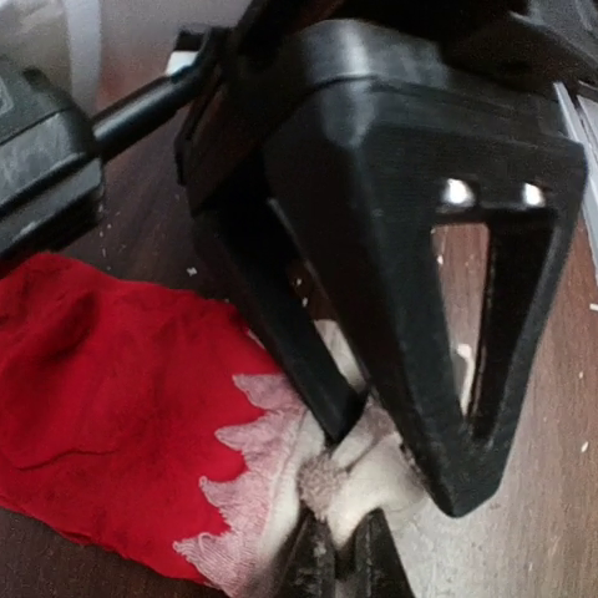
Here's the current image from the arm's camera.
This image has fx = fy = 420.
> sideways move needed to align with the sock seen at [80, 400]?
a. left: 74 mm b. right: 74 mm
a
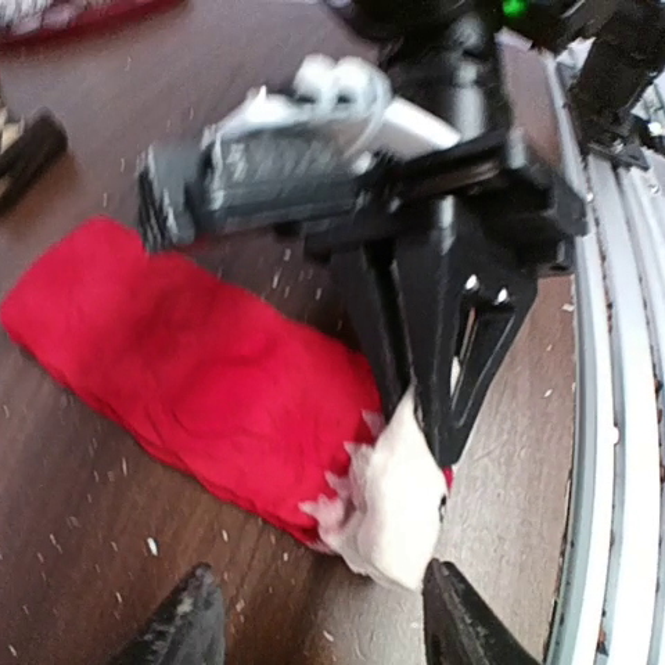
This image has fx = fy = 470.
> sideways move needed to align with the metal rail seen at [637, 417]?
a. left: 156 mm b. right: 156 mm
b
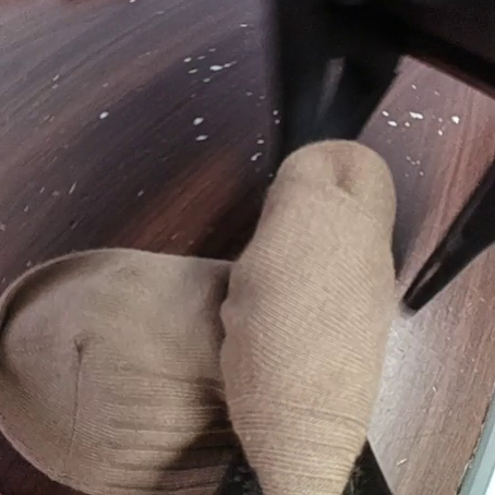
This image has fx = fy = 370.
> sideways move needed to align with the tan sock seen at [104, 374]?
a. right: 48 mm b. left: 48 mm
b
